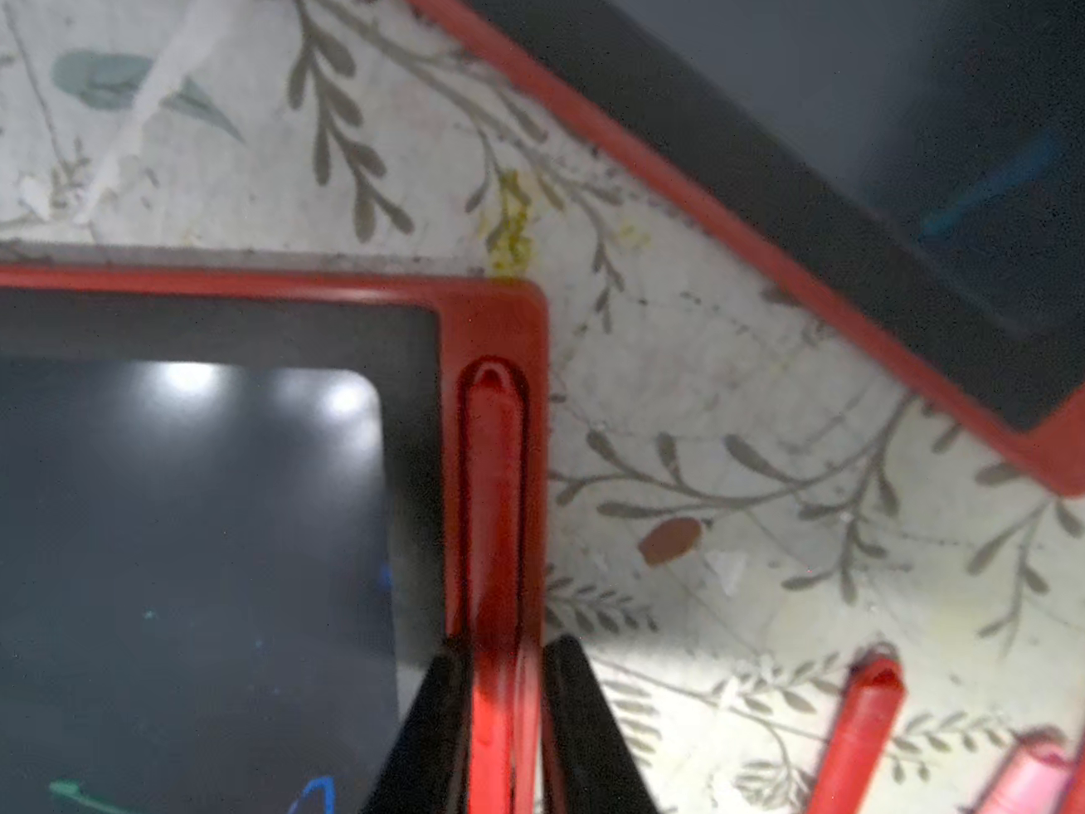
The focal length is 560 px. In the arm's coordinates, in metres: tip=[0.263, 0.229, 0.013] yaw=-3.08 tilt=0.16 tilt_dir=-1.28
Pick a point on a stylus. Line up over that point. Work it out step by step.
Stylus: at (497, 517)
Spot straight below the gripper: (519, 668)
Gap right in the picture: about -0.003 m
Gap up in the picture: about 0.029 m
Picture right, in the arm's axes = (cos(yaw), sin(yaw)) = (cos(-3.08), sin(-3.08)) = (-0.998, -0.062)
Picture up, in the arm's axes = (-sin(yaw), cos(yaw)) = (0.062, -0.998)
Move = gap right * picture right + gap up * picture up = -0.003 * (-0.998, -0.062) + 0.029 * (0.062, -0.998) = (0.005, -0.029) m
Goal = tip + move = (0.263, 0.229) + (0.005, -0.029) = (0.268, 0.200) m
Distance to move = sqrt(0.005^2 + (-0.029)^2) = 0.029 m
Lined up before moving (within 0.02 m)? 0.029 >= 0.02, so no
